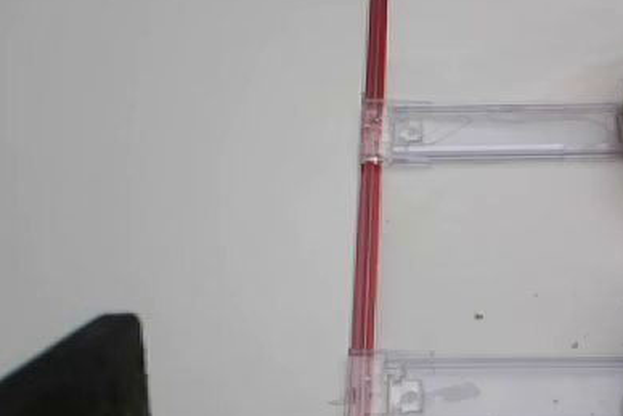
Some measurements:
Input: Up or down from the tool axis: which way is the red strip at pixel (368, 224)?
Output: down
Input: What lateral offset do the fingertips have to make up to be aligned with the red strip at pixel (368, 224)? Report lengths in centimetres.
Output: left by 1.9
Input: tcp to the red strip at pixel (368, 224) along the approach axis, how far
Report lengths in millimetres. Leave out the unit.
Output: 241
